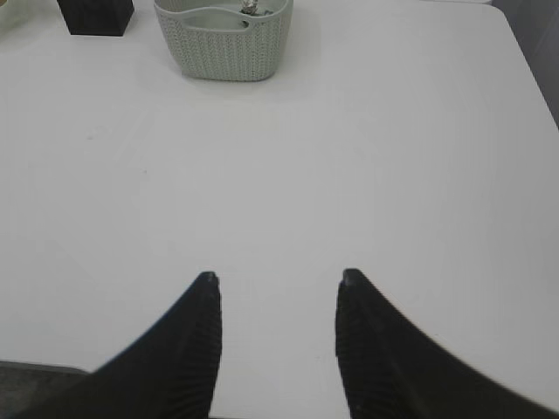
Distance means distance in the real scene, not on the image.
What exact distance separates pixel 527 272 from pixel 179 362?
38.0 centimetres

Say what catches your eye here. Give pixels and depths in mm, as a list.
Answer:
- basket [224, 51]: 482 mm

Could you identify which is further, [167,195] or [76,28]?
[76,28]

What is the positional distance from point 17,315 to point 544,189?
492 millimetres

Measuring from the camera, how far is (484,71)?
1.799ft

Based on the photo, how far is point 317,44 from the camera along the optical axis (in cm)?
58.1

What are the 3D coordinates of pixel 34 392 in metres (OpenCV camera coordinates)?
(-0.183, 0.148, 0.320)

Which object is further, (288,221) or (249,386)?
(288,221)

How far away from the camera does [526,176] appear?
441mm

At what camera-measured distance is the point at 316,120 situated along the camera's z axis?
489mm

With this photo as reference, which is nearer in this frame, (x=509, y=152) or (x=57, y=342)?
(x=57, y=342)

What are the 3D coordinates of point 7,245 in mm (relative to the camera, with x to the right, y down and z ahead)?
(-243, 47, 383)

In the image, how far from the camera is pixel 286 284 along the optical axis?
36.5 cm

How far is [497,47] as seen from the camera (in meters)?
0.581

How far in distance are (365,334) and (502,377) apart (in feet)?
0.971

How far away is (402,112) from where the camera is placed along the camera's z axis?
1.641ft

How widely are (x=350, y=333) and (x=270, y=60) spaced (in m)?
0.449

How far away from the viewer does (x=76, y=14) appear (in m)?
0.565
